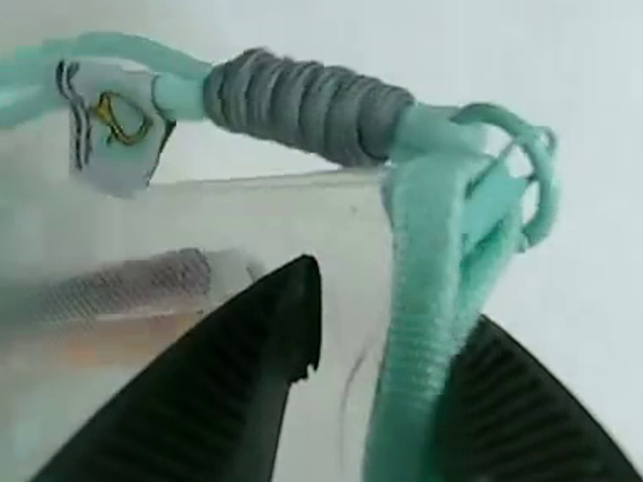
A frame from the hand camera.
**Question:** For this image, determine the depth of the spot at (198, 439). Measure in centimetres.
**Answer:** Estimated at 9.5 centimetres.

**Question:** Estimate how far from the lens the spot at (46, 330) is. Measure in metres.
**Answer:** About 0.230 metres from the camera.

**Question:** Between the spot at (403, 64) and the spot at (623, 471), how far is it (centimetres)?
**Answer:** Somewhere around 16.9 centimetres.

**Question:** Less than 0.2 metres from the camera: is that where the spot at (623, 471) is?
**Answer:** yes

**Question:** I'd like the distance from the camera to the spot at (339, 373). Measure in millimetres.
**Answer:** Somewhere near 243 millimetres.

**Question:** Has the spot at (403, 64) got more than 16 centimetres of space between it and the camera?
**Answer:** yes

